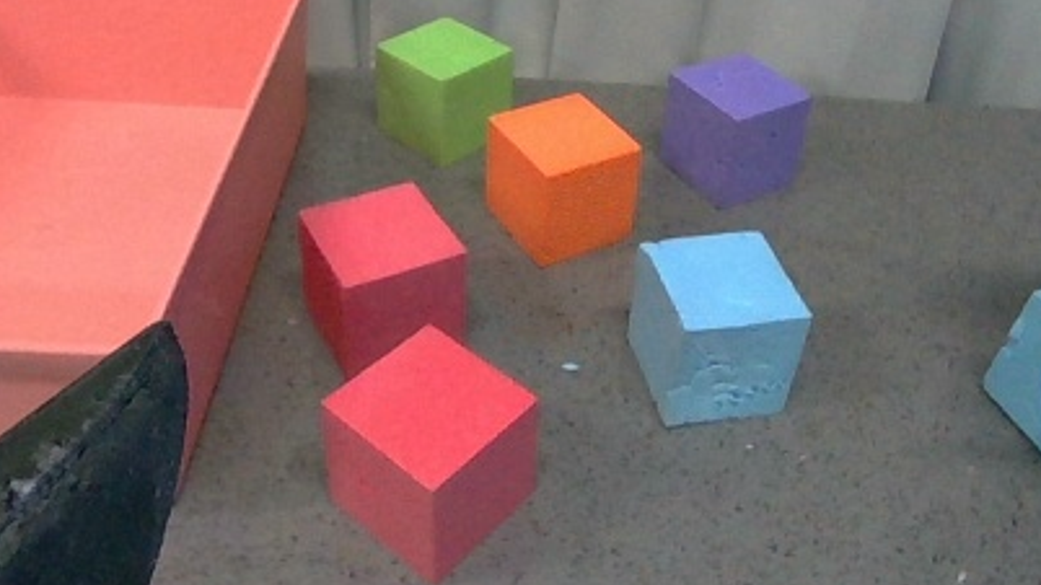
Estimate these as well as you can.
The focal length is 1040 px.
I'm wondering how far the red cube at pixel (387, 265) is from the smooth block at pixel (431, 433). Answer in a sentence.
The actual distance between the smooth block at pixel (431, 433) and the red cube at pixel (387, 265) is close to 9.8 centimeters.
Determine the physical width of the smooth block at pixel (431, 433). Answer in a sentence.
The breadth of the smooth block at pixel (431, 433) is about 8.1 centimeters.
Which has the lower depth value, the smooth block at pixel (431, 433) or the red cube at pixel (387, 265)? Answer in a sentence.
In the depth comparison of the smooth block at pixel (431, 433) and the red cube at pixel (387, 265), the closer one is the smooth block.
